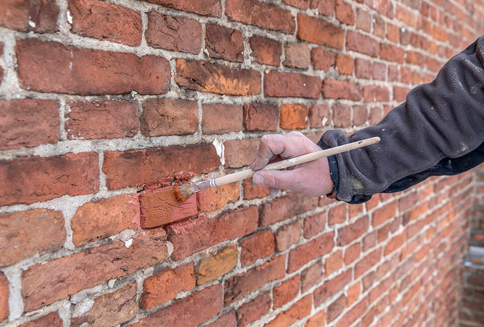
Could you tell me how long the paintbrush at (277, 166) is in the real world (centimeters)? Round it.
27 centimeters
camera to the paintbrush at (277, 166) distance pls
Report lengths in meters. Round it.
0.59 meters
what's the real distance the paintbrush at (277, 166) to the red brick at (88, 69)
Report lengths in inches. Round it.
10 inches
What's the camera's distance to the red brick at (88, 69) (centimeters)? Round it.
51 centimeters
